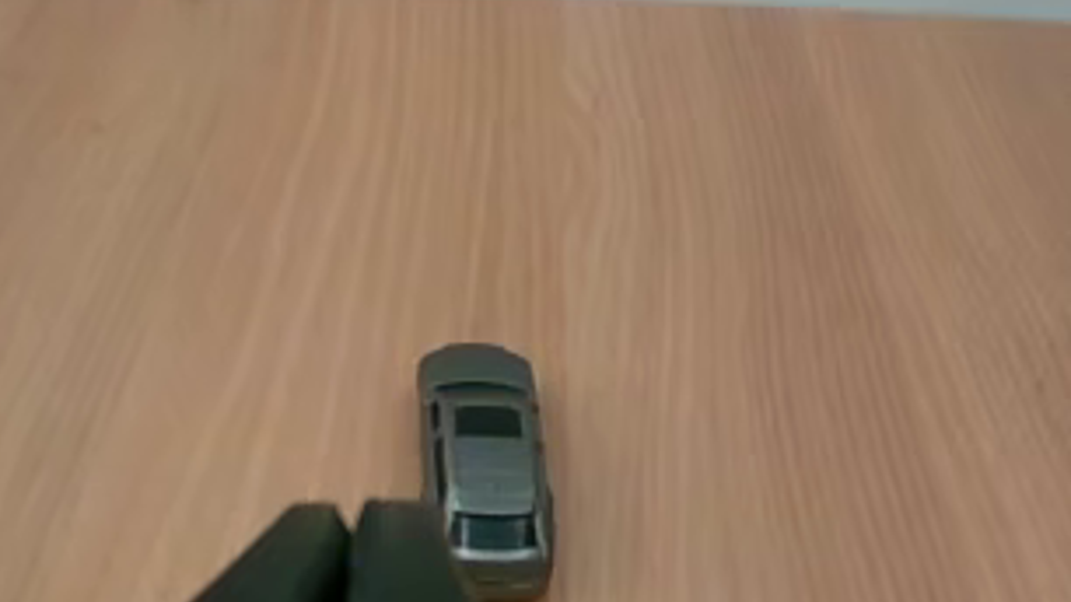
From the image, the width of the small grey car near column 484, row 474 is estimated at 0.025 m.
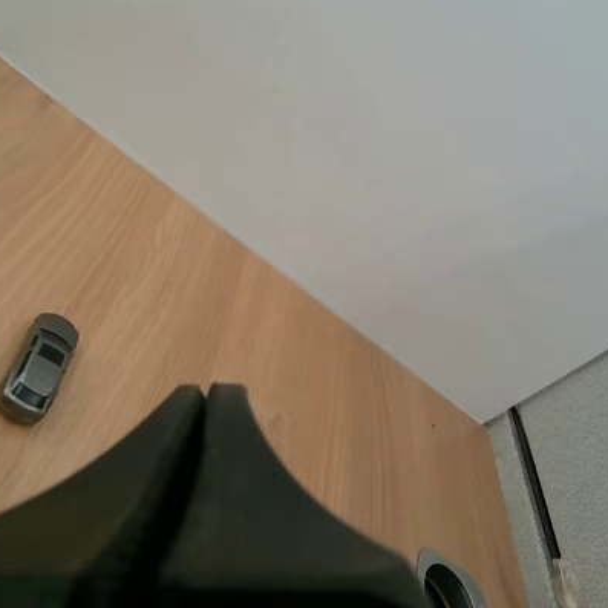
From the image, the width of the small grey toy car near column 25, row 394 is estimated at 0.024 m.
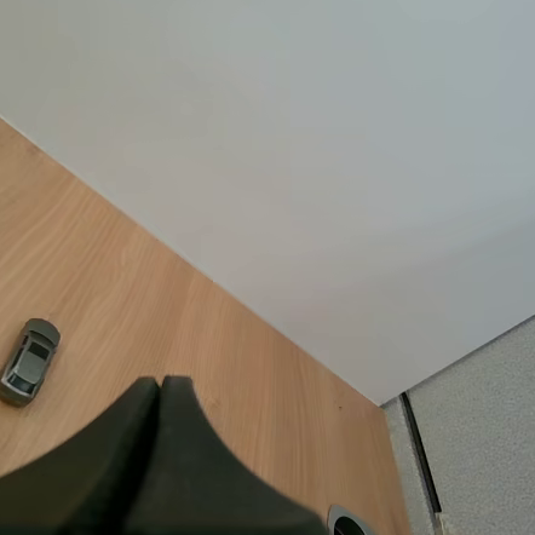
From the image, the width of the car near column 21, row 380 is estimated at 0.025 m.
